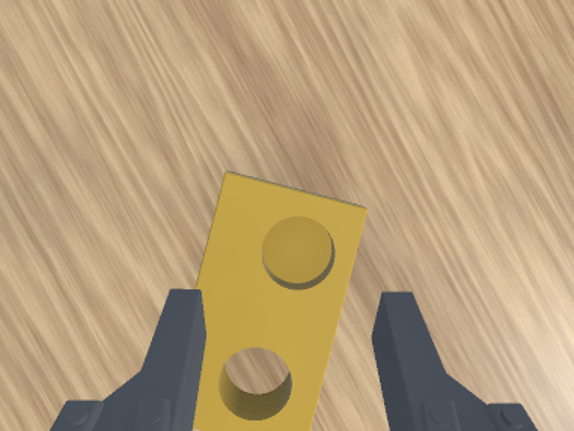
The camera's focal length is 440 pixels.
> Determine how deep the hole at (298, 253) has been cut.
About 0.01m
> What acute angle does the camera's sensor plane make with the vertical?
About 84°
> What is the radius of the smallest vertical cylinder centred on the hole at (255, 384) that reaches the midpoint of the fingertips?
About 0.03m
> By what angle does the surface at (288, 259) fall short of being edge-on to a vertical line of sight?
About 90°
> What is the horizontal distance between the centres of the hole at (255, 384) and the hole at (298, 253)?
About 0.05m
